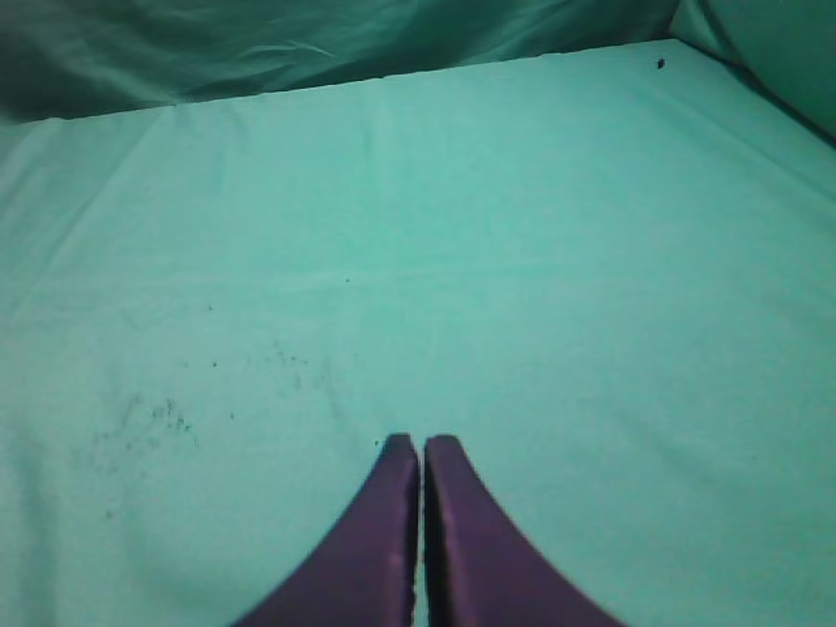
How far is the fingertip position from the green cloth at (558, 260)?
11.0 in
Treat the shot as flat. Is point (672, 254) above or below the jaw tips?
above
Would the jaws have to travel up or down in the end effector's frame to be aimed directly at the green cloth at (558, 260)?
down
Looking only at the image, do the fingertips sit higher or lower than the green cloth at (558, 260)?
lower
